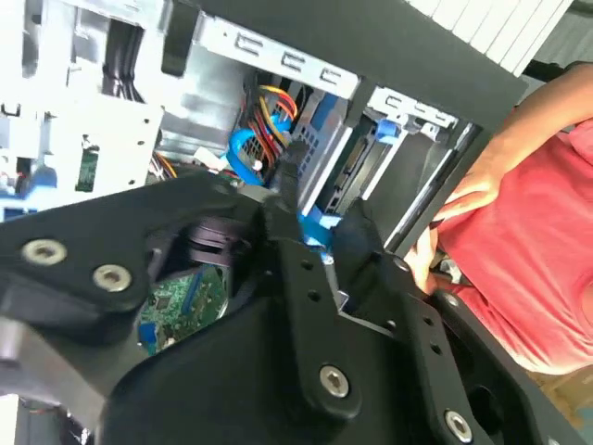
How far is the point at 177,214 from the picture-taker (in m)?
0.090

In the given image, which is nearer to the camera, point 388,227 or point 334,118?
point 334,118

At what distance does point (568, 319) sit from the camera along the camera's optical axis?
683 mm

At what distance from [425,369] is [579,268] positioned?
751mm

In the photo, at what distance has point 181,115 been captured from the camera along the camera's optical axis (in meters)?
0.328

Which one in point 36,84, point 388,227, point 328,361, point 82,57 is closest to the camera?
point 328,361

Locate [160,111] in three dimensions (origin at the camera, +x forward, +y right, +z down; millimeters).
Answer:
(154, -56, -46)

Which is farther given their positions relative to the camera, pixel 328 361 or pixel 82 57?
pixel 82 57

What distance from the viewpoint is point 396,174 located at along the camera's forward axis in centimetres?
30.9

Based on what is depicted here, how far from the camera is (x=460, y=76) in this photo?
0.676 ft

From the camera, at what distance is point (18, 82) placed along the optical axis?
0.123 m

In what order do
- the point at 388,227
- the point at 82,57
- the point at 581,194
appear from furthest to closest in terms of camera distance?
1. the point at 581,194
2. the point at 388,227
3. the point at 82,57

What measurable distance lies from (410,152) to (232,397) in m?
0.274

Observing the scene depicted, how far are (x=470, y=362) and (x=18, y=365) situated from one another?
10.1 cm

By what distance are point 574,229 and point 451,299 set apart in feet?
2.304

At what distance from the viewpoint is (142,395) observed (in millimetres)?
54

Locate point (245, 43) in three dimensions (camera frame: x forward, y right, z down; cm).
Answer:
(14.5, -2.0, -7.0)

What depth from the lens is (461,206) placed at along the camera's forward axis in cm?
52.0

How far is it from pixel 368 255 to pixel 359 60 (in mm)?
100

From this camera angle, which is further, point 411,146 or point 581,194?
point 581,194

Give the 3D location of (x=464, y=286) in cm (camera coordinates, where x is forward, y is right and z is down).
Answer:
(81.9, 38.0, 14.8)

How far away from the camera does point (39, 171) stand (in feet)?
0.473

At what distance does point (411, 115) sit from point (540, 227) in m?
0.608
